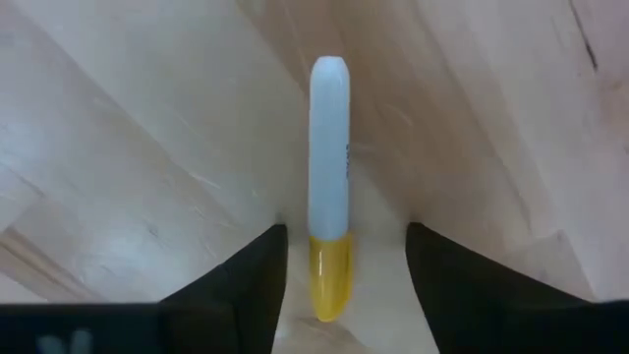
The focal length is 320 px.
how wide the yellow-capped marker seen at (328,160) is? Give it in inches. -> 0.4
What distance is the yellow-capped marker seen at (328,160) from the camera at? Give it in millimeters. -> 86
